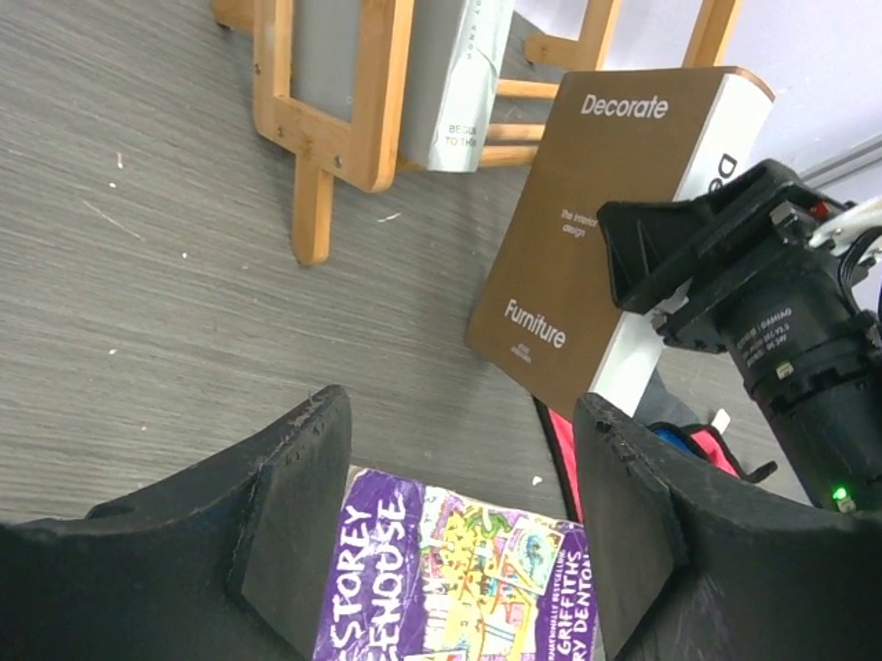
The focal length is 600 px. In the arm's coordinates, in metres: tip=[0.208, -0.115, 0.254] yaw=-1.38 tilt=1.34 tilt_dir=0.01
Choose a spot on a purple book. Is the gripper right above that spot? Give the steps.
Purple book: at (459, 581)
Going straight down, the gripper lands at: (192, 504)
Error right in the image ≈ 0.131 m
Error up in the image ≈ -0.039 m
Image right, in the arm's axes = (cos(yaw), sin(yaw)) = (cos(-1.38), sin(-1.38)) = (0.190, -0.982)
Image up, in the arm's axes = (-sin(yaw), cos(yaw)) = (0.982, 0.190)
Move = error right * image right + error up * image up = 0.131 * (0.190, -0.982) + (-0.039) * (0.982, 0.190) = (-0.013, -0.136) m
Goal = tip + move = (0.208, -0.115) + (-0.013, -0.136) = (0.195, -0.251) m
Length of the move = sqrt((-0.013)^2 + (-0.136)^2) = 0.137 m
Lined up (within 0.02 m)? 0.137 >= 0.02, so no
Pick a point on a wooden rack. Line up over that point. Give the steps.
Wooden rack: at (346, 150)
Going straight down, the gripper lands at: (192, 504)
Error right in the image ≈ 0.022 m
Error up in the image ≈ 0.184 m
Image right, in the arm's axes = (cos(yaw), sin(yaw)) = (cos(-1.38), sin(-1.38)) = (0.190, -0.982)
Image up, in the arm's axes = (-sin(yaw), cos(yaw)) = (0.982, 0.190)
Move = error right * image right + error up * image up = 0.022 * (0.190, -0.982) + 0.184 * (0.982, 0.190) = (0.185, 0.013) m
Goal = tip + move = (0.208, -0.115) + (0.185, 0.013) = (0.393, -0.102) m
Length of the move = sqrt(0.185^2 + 0.013^2) = 0.185 m
Lined up before moving (within 0.02 m)? 0.185 >= 0.02, so no
